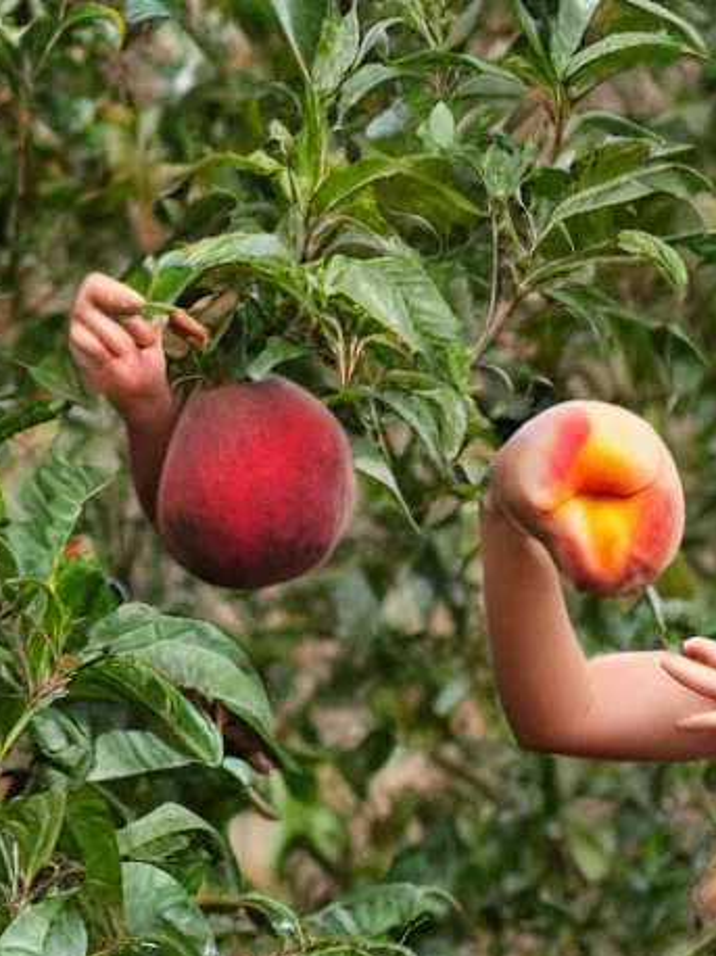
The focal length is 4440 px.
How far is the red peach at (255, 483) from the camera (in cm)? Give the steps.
Endpoints: (255, 380), (255, 590)
Physical size ≈ 11.9 cm
Size in pixels = 590 - 380 = 210 px
Depth = focal length * physical size / size in pixels = 4440 * 11.9 / 210 = 251.6 cm
